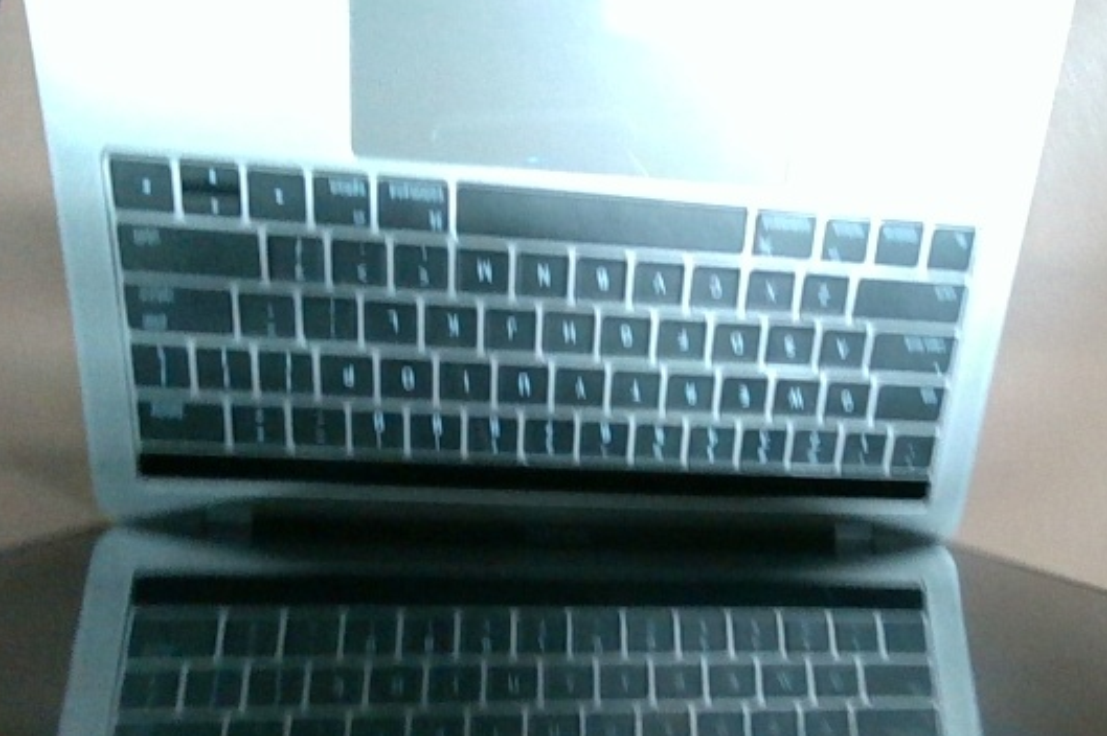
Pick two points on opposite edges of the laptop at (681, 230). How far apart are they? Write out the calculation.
Physical size ≈ 30.1 cm
Endpoints: (61, 230), (1022, 230)
Size in pixels = 1022 - 61 = 961 px
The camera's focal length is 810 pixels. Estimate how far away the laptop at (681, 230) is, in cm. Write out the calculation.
Distance from the camera = focal length × physical size / size in pixels = 810 × 30.1 / 961 = 25.4 cm
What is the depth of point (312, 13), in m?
0.23
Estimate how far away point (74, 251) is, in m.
0.24
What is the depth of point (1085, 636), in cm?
20.1
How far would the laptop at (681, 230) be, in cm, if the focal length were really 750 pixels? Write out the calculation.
Distance from the camera = focal length × physical size / size in pixels = 750 × 30.1 / 961 = 23.5 cm
